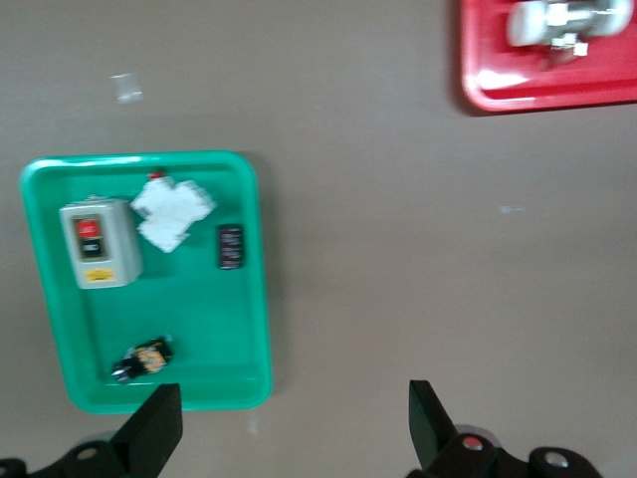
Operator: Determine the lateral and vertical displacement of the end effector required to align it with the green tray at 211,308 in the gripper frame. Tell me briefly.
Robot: Move the gripper 13.3cm left and 5.1cm down.
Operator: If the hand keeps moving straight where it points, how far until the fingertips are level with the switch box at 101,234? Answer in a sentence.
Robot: Along the tool axis, the switch box sits beyond the tool tip by 26.2cm.
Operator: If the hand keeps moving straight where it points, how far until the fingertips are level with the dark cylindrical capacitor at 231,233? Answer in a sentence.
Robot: Along the tool axis, the dark cylindrical capacitor at 231,233 sits beyond the tool tip by 28.9cm.
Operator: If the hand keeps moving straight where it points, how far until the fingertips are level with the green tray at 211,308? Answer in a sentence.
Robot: Along the tool axis, the green tray sits beyond the tool tip by 33.1cm.
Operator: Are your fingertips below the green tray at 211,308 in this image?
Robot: Yes.
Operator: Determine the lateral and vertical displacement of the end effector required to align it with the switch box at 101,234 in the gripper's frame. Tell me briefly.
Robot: The gripper should go 23.2cm left and 4.9cm up.
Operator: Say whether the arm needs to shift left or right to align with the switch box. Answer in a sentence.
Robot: From the hand's current position, the switch box is to the left.
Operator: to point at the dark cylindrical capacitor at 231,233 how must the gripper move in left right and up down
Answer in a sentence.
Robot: Pointing the fingers straight at the dark cylindrical capacitor at 231,233 calls for a shift of 9.5cm left and 4.8cm up.
